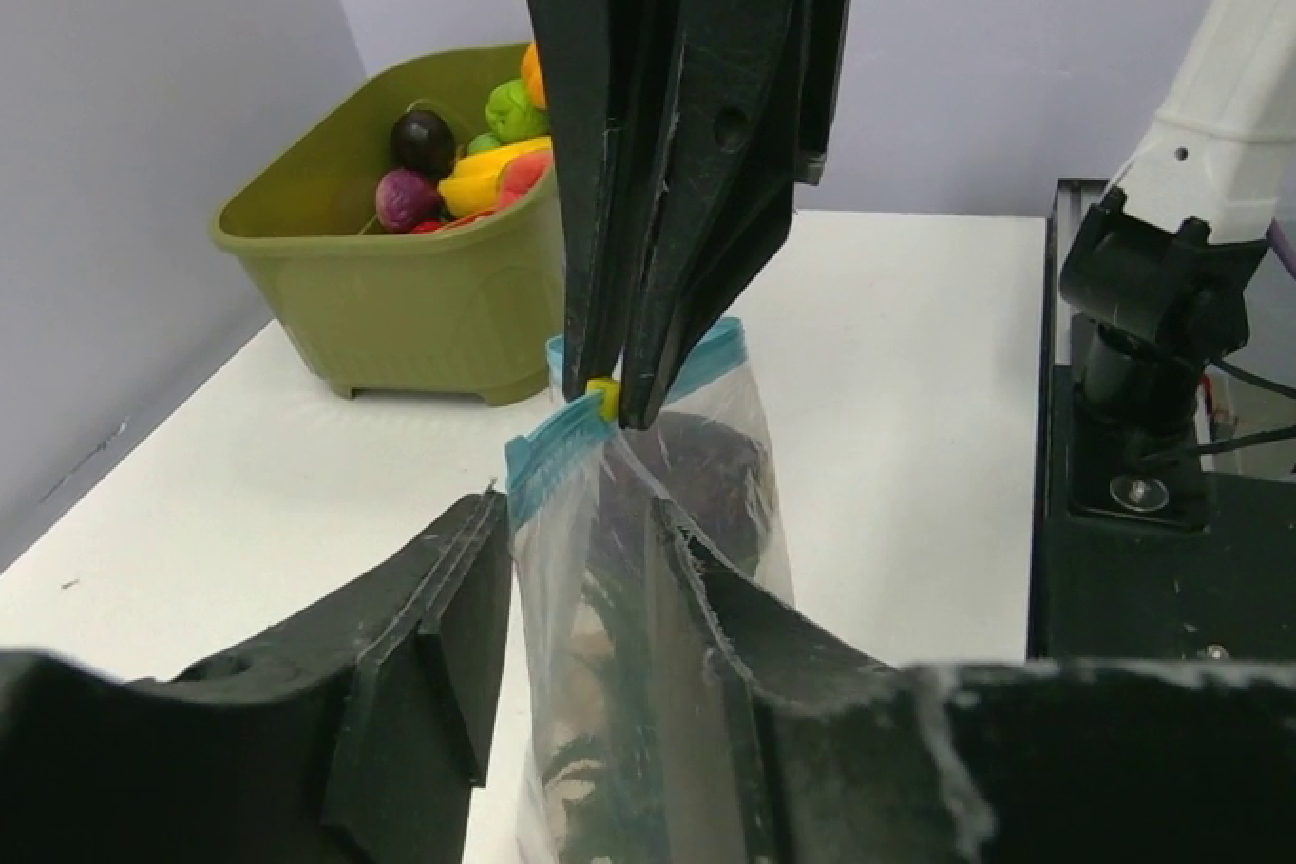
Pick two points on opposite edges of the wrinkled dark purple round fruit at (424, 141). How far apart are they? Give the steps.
Physical span ~ 6.6 cm
Edges: (394, 129), (455, 154)
Span in pixels = sqrt((455 - 394)**2 + (154 - 129)**2) = 66 px
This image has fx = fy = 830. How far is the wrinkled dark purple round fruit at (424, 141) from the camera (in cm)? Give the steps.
Distance = focal length * physical span / span in pixels = 830 * 6.6 / 66 = 83.0 cm
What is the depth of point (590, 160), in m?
0.20
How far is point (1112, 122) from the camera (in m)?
0.72
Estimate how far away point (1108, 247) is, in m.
0.45
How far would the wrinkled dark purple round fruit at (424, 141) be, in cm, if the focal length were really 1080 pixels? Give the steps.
Distance = focal length * physical span / span in pixels = 1080 * 6.6 / 66 = 108.0 cm
